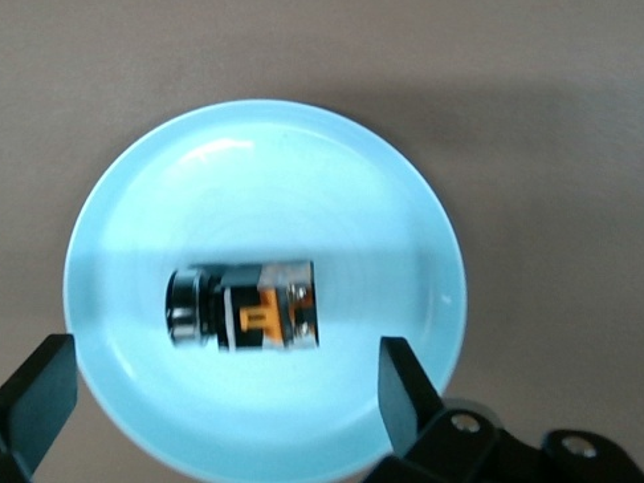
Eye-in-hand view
How far in front of the tool tip does the light blue plate at (269, 165) sit along the tool axis, ignoring sideways offset?
A. 8 centimeters B. 5 centimeters C. 12 centimeters
Answer: A
How far in front of the tool tip does the orange switch at (247, 313) sit along the tool axis, ignoring sideways offset?
A. 10 centimeters B. 19 centimeters C. 3 centimeters D. 5 centimeters
Answer: D
Tell me the horizontal and vertical moves to align the end effector with the light blue plate at (269, 165).
A. right by 1 centimeter and up by 6 centimeters B. right by 1 centimeter and down by 6 centimeters
Answer: A
